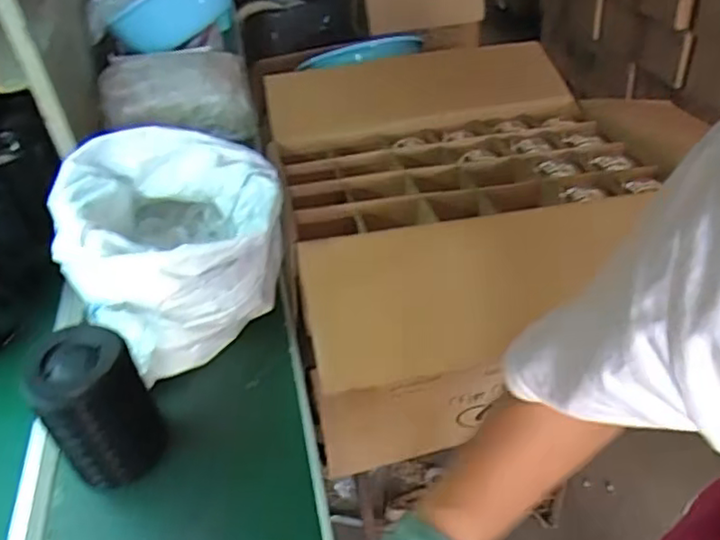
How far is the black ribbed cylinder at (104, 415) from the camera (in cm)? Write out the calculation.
Edge pixels: (55, 331), (132, 482)
True size ≈ 21.0 cm
Apparent size = √((132 - 55)² + (482 - 331)²) = 169 px
Focal length ≈ 630 px
Depth = focal length × true size / apparent size = 630 × 21.0 / 169 = 78.3 cm
